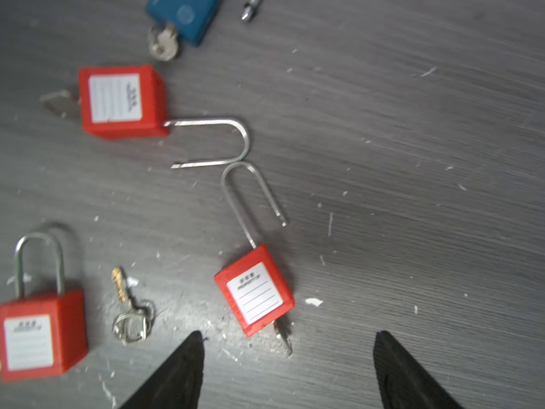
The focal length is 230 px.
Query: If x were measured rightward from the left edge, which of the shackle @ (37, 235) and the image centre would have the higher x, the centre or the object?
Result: the centre
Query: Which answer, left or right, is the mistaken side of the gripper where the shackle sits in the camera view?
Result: right
